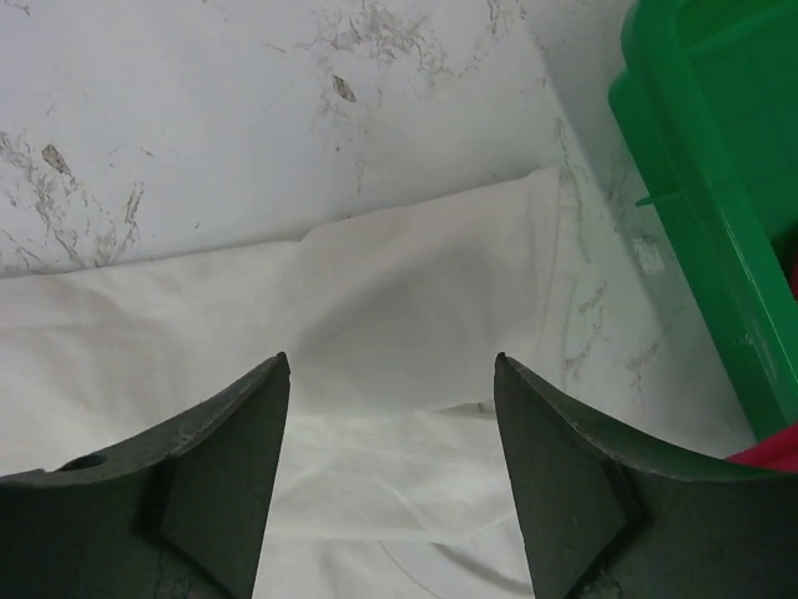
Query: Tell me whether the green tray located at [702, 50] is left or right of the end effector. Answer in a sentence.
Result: The green tray lies to the gripper's right.
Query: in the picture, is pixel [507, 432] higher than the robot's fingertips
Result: No.
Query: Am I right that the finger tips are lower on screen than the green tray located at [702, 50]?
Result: Yes.
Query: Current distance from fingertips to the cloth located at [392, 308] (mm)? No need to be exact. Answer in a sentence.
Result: The cloth located at [392, 308] is located 52 millimetres from the end effector's fingertips.
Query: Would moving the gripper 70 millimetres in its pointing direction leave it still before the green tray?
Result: yes
